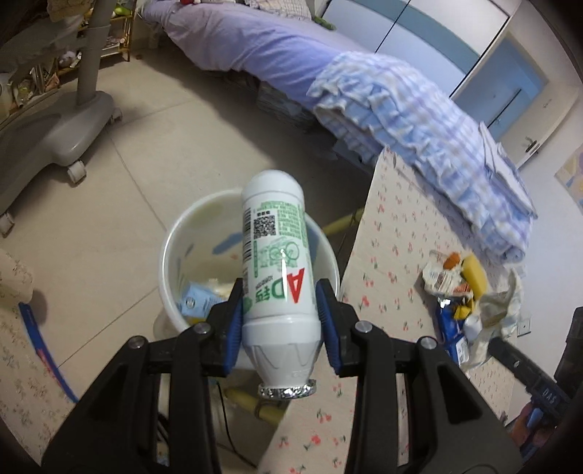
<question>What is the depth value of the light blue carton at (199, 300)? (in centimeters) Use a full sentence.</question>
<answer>From the lens, the light blue carton at (199, 300) is about 22.8 cm away.</answer>
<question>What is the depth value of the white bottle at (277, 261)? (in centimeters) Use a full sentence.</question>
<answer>From the lens, the white bottle at (277, 261) is about 9.3 cm away.</answer>
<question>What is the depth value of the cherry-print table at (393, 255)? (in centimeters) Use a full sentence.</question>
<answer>From the lens, the cherry-print table at (393, 255) is about 28.0 cm away.</answer>
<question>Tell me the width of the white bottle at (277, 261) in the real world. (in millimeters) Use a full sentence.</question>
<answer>To fit around the white bottle at (277, 261), the fingers should spread 31 mm.</answer>
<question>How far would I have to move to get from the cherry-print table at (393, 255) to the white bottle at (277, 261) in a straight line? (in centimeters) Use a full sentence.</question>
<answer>Going straight from the cherry-print table at (393, 255) to the white bottle at (277, 261) covers 24.4 cm.</answer>
